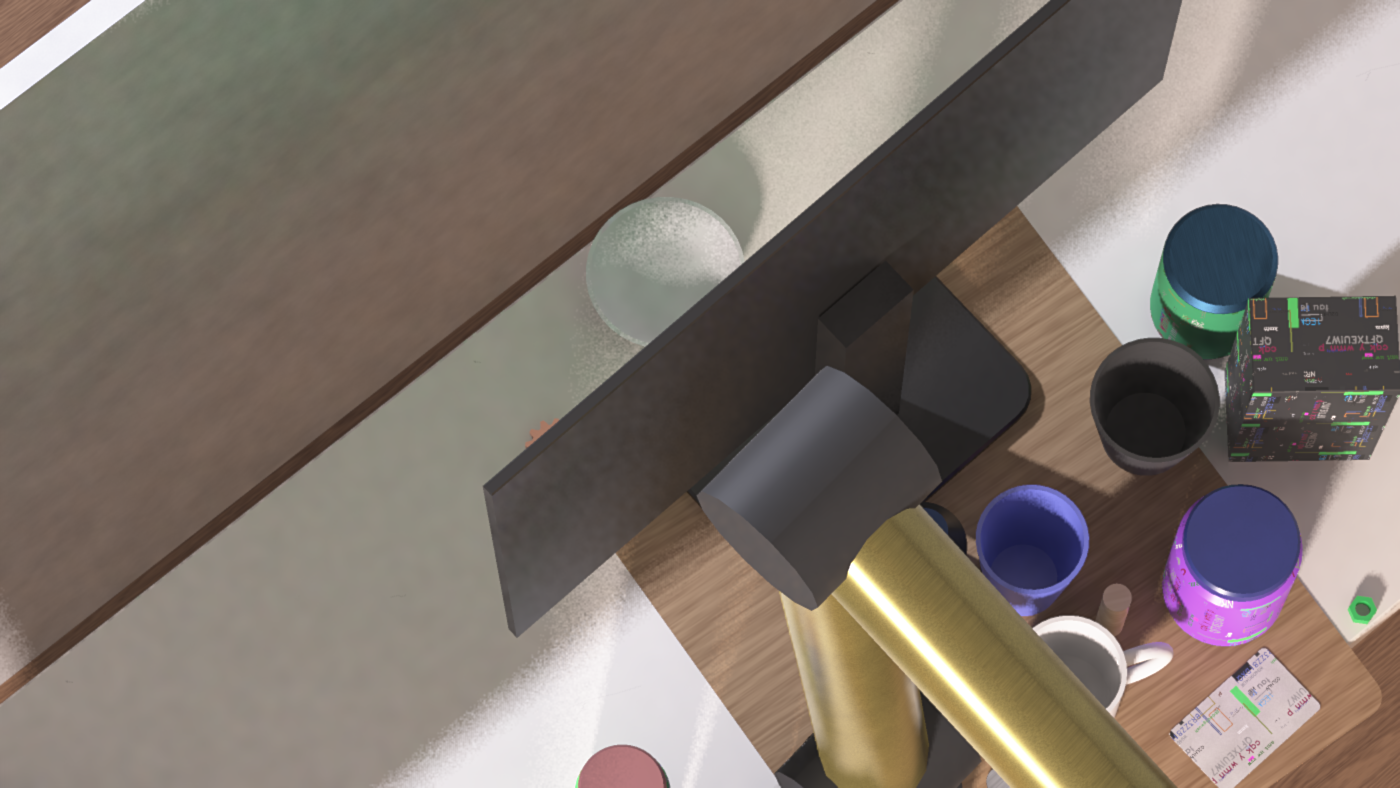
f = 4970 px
depth of the cup seen at (1153, 404) - 3.26 m
the spot at pixel (859, 363) observed depth - 3.04 m
camera-to-box seen at (1312, 378) distance - 3.10 m
depth of the nut seen at (1362, 618) - 3.22 m
true distance the cup seen at (1153, 404) to the nut seen at (1362, 618) - 0.20 m
depth reading for the spot at pixel (1103, 668) - 3.19 m
